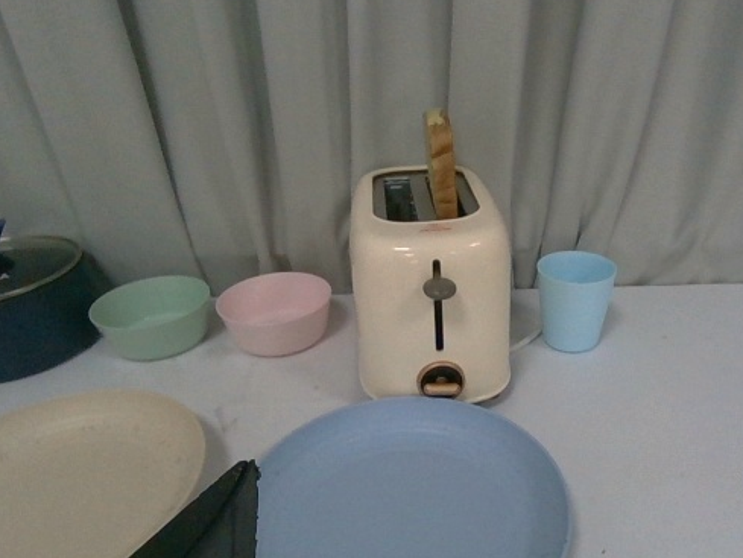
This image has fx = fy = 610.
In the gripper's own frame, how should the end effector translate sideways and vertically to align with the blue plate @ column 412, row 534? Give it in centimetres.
Move 2.2 cm to the left and 26.0 cm down.

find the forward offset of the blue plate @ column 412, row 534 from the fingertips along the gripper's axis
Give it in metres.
Roughly 0.212 m.

